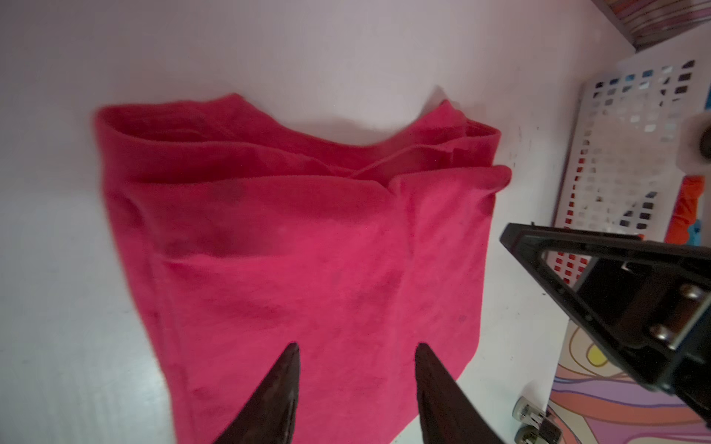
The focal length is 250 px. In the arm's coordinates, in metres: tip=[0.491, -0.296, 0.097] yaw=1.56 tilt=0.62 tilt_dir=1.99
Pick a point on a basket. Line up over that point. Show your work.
Basket: pixel (616, 146)
Where the gripper would land: (296, 291)
Gap right in the picture ≈ 0.369 m
Gap up in the picture ≈ 0.082 m
Picture right, in the arm's axes = (cos(yaw), sin(yaw)) = (cos(1.56), sin(1.56)) = (0.011, 1.000)
Picture up, in the arm's axes = (-sin(yaw), cos(yaw)) = (-1.000, 0.011)
Move = gap right · picture right + gap up · picture up = 0.369 · (0.011, 1.000) + 0.082 · (-1.000, 0.011) = (-0.078, 0.370) m
Goal = tip + move = (0.491, -0.296) + (-0.078, 0.370) = (0.413, 0.074) m
Distance to move = √((-0.078)² + 0.370²) = 0.378 m
Lined up already (within 0.02 m)? 0.378 ≥ 0.02, so no
